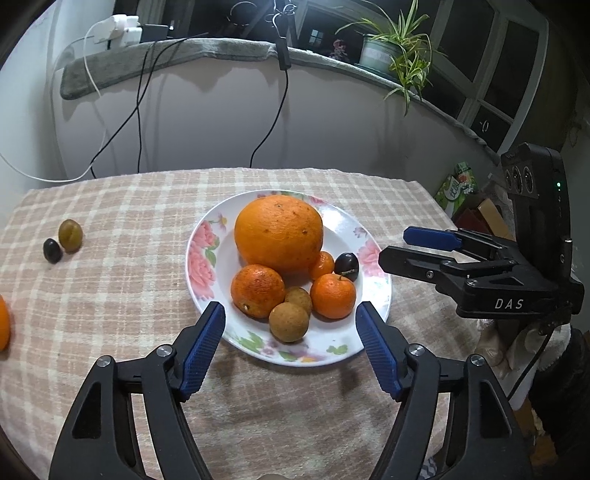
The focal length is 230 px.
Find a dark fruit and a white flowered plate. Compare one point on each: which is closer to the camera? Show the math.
Dark fruit: at (347, 264), depth ≈ 20.2 cm
White flowered plate: at (212, 264), depth ≈ 17.7 cm
Comparison: 17.7 < 20.2
Closer: white flowered plate
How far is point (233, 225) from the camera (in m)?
0.211
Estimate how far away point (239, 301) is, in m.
0.155
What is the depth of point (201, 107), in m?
0.356
